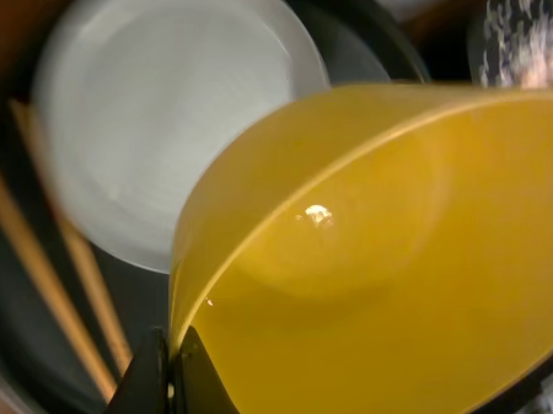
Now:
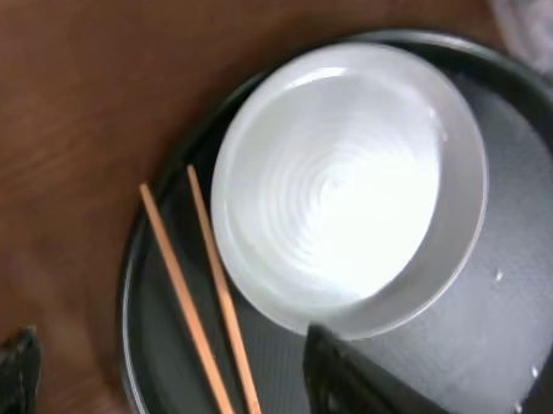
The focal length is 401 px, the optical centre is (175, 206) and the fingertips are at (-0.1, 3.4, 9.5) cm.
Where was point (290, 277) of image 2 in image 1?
[155, 220]
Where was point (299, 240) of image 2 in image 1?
[156, 182]
